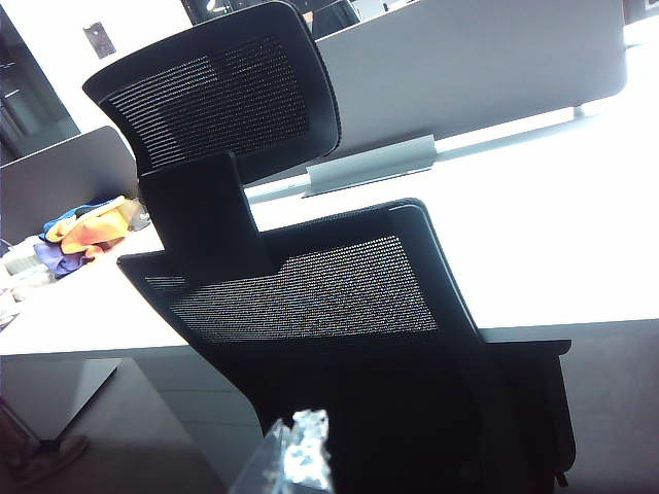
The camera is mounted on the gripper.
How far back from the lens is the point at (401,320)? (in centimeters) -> 55.8 cm
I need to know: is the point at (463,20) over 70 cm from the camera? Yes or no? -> Yes
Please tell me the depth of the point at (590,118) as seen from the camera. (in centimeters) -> 102.9 cm
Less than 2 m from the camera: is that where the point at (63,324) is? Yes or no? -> Yes
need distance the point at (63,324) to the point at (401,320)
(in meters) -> 0.946 m
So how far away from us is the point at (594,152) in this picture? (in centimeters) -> 88.7 cm
